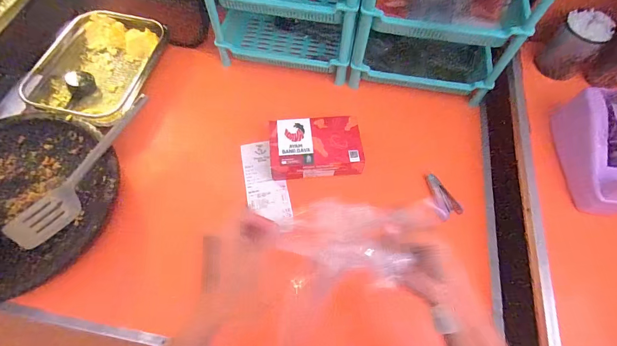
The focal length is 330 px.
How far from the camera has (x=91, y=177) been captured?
58.7 cm

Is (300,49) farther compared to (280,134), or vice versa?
(300,49)

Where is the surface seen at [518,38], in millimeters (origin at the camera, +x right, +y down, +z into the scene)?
(381, -244, 597)

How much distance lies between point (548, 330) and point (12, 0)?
3.731 ft

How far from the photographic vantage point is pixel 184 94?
0.78 metres

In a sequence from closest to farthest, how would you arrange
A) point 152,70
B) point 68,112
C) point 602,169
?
point 602,169 → point 68,112 → point 152,70

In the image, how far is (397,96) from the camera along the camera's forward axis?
88.0cm

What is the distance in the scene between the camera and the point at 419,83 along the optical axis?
738 mm

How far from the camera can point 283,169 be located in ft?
2.00

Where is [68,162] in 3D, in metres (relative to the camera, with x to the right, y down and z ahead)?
(-0.446, -0.019, 0.611)

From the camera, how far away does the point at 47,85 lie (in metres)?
0.71

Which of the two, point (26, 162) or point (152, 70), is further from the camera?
point (152, 70)

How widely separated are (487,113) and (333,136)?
357mm

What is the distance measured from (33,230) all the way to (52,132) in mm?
200

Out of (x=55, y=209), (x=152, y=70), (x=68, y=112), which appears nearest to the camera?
(x=55, y=209)

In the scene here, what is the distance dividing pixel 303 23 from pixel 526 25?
0.46m

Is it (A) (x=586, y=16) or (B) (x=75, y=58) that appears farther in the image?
(B) (x=75, y=58)

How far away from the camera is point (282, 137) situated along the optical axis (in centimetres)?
63.2

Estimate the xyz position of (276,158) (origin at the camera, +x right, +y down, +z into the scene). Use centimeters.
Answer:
(-6.0, -2.7, 61.5)

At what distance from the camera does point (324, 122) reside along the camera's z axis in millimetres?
653

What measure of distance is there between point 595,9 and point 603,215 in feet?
1.26

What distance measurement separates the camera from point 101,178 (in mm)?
587

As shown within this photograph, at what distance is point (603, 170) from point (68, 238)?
0.86 metres
